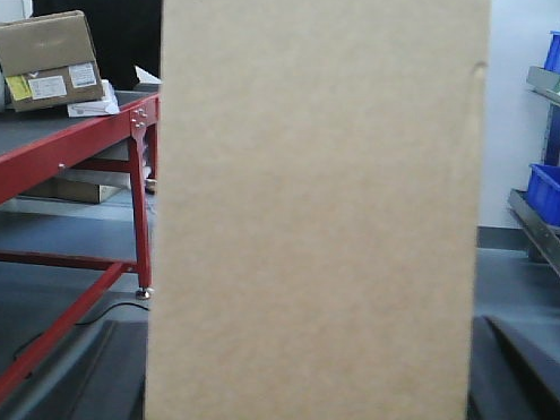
> How far away does pixel (540,129) sit from the point where this was shot (cm)? Round it.
Around 244 centimetres
> What's the spatial distance between pixel (230,337) and the cardboard box at pixel (316,222) (cm)? Round it.
Around 2 centimetres
> For this image, determine the depth of pixel (290,119). Give it in cm. Round it.
Around 8 centimetres
> Based on this photo, what's the distance between pixel (205,128) and pixel (551,286) (cm)? Round it.
Around 265 centimetres
> Does pixel (554,164) appear deeper in the image than the cardboard box at pixel (316,222)?
Yes
> I'm checking: pixel (190,284) further than 4 centimetres from the camera?
Yes
